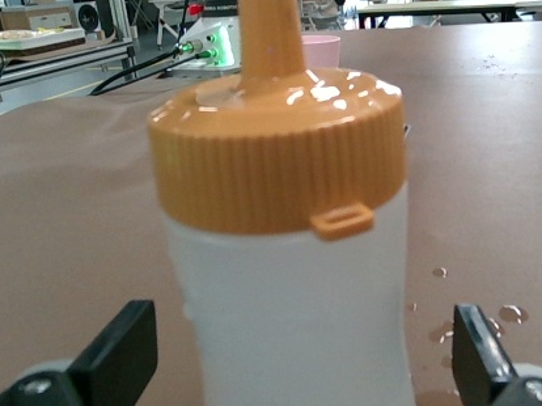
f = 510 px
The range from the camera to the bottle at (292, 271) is 80 mm.
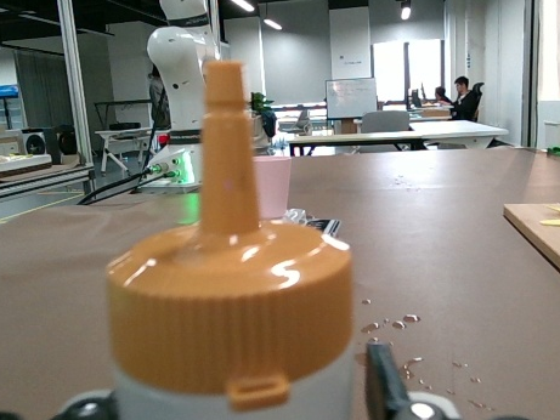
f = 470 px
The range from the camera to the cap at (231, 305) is 74 mm.
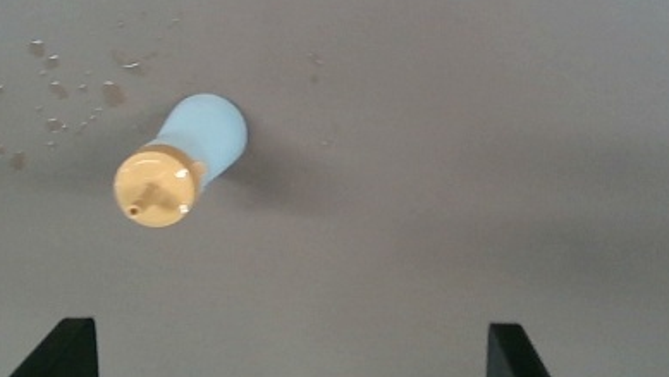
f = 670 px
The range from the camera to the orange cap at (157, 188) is 437 mm.
